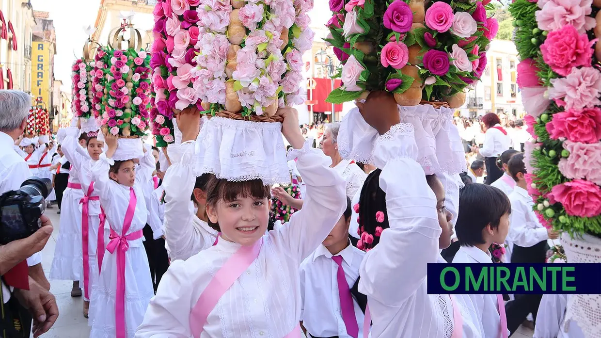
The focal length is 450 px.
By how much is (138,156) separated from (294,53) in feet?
9.61

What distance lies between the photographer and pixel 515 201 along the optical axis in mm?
4273

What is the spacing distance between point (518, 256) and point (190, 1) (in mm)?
3841

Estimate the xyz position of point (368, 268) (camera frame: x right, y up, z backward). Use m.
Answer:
(0.23, -0.33, -1.53)

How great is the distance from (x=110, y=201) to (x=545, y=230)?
12.8 ft

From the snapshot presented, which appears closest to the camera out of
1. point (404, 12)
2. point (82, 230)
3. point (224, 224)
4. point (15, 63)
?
point (404, 12)

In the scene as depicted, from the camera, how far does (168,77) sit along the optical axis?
2.52 meters

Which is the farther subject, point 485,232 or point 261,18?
point 485,232

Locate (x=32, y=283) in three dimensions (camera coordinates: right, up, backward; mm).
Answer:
(-1476, -629, -2496)

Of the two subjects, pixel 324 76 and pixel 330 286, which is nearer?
pixel 330 286

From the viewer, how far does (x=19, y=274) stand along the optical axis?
7.72ft

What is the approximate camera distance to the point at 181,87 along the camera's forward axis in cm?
221

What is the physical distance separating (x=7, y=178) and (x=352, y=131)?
2.08 meters

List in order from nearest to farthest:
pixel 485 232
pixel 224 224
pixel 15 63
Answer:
1. pixel 224 224
2. pixel 485 232
3. pixel 15 63

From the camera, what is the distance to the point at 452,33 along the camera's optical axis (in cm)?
159

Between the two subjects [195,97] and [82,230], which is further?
[82,230]

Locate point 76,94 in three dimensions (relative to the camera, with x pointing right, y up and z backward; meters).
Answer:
(-2.44, 0.81, -4.93)

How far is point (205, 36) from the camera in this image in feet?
5.83

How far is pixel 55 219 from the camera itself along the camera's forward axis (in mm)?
10773

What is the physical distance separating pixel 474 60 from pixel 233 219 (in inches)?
43.5

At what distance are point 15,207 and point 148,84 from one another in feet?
7.70

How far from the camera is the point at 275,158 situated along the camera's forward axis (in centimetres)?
178

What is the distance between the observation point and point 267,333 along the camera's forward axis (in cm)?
176
